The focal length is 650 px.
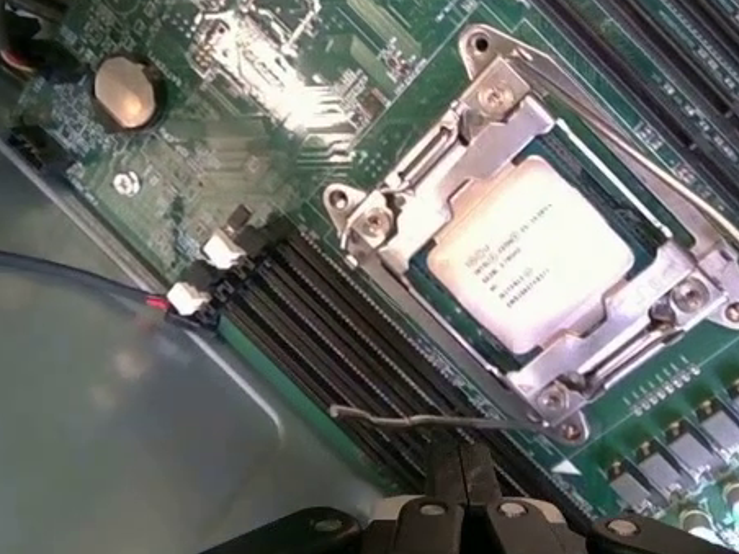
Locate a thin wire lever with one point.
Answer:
(396, 424)

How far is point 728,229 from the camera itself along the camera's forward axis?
15.5 centimetres

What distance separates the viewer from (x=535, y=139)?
15.9cm

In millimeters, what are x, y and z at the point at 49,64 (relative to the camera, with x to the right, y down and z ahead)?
(-91, -61, 189)

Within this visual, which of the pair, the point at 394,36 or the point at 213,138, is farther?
the point at 213,138

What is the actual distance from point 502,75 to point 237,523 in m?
0.14

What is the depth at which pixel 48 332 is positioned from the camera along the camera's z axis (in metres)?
0.17

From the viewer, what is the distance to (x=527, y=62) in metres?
0.16

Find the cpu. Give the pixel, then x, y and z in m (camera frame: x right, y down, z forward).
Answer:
(538, 255), at (0.044, -0.006, 0.166)

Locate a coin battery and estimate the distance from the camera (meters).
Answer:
(125, 90), 0.192 meters

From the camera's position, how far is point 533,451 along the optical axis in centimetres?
19.2

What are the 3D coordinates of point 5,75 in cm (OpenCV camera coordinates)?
(-11.7, -6.5, 21.4)

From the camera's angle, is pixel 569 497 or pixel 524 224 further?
pixel 569 497

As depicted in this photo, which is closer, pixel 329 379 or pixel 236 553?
pixel 236 553

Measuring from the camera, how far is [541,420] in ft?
0.61

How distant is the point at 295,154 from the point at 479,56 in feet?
0.19

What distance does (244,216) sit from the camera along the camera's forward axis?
0.647ft

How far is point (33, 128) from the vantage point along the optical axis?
208 millimetres

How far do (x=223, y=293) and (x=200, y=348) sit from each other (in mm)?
26

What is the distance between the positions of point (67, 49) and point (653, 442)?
0.685 ft

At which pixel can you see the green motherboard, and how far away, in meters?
[296, 38], 0.177 meters
